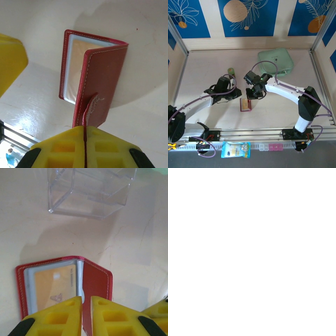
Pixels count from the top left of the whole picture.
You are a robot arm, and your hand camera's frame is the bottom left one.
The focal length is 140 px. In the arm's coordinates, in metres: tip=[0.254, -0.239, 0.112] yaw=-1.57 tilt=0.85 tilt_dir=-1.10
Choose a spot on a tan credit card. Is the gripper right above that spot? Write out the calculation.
Tan credit card: pixel (54, 285)
Where the gripper would land: (29, 277)
Error right in the image ≈ 0.030 m
Error up in the image ≈ -0.017 m
Image right, in the arm's axes = (cos(yaw), sin(yaw)) = (cos(-1.57), sin(-1.57)) = (0.001, -1.000)
Image up, in the arm's axes = (-sin(yaw), cos(yaw)) = (1.000, 0.001)
Move = error right * image right + error up * image up = 0.030 * (0.001, -1.000) + (-0.017) * (1.000, 0.001) = (-0.017, -0.030) m
New position = tip + move = (0.254, -0.239) + (-0.017, -0.030) = (0.237, -0.269) m
Distance to move = sqrt((-0.017)^2 + (-0.030)^2) = 0.034 m
Lined up (within 0.02 m)? 0.034 >= 0.02, so no
